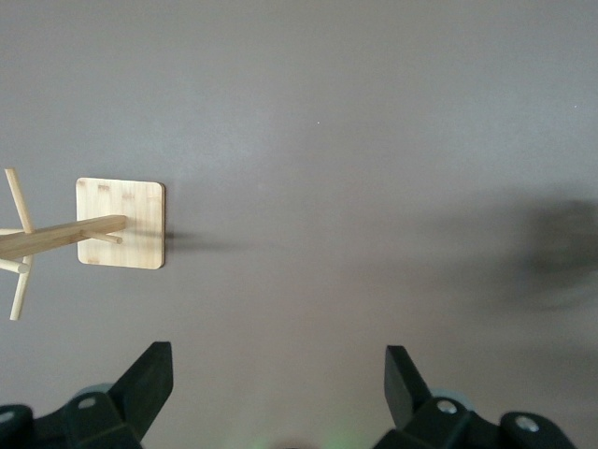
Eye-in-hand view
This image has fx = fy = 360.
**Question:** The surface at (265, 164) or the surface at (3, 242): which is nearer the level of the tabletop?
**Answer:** The surface at (265, 164)

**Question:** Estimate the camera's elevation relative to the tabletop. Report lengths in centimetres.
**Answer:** 64.8 cm

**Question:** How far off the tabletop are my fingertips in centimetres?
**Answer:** 49.4 cm

